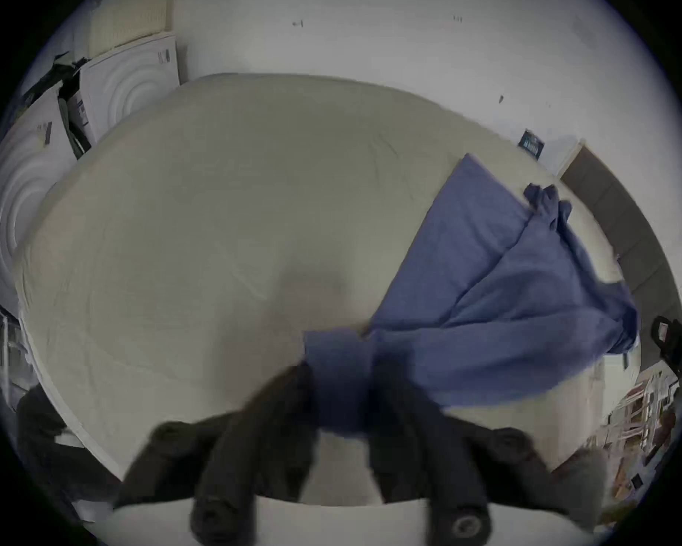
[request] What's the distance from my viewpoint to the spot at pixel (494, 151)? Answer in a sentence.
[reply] The spot at pixel (494, 151) appears at a camera distance of 41.9 cm.
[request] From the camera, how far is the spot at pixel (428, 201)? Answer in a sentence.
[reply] The spot at pixel (428, 201) is at a depth of 20.2 cm.
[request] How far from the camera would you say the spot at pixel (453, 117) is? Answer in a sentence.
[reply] Measured from the camera, the spot at pixel (453, 117) is 55.5 cm away.
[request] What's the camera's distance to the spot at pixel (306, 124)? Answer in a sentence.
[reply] The spot at pixel (306, 124) sits 25.8 cm from the camera.
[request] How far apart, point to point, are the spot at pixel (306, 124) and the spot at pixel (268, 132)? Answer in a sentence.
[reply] In the real scene, the spot at pixel (306, 124) and the spot at pixel (268, 132) are separated by 6.0 cm, point to point.
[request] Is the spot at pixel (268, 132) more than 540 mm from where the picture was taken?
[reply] nope
